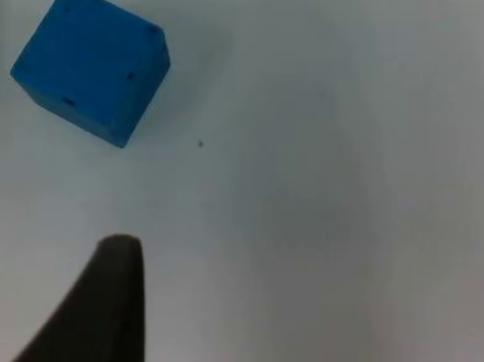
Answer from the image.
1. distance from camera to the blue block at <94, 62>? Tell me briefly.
The camera sees the blue block at <94, 62> at a depth of 33 centimeters.
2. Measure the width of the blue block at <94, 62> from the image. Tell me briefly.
The width of the blue block at <94, 62> is 6 centimeters.
